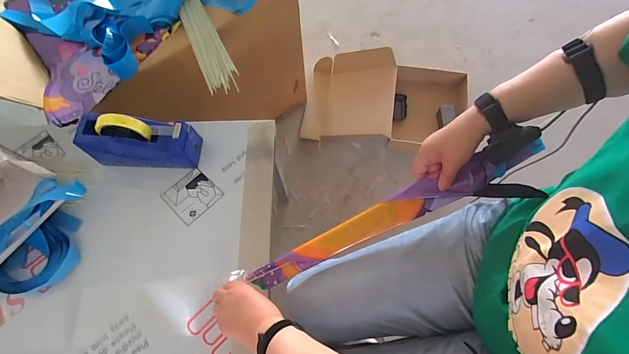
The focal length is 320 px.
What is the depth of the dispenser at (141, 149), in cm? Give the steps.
Opposite edges: (73, 137), (201, 148)
Real span ≈ 24.6 cm
Apparent span = sqrt((201 - 73)^2 + (148 - 137)^2) = 128 px
Distance from the camera = focal length * real span / apparent span = 320 * 24.6 / 128 = 61.5 cm
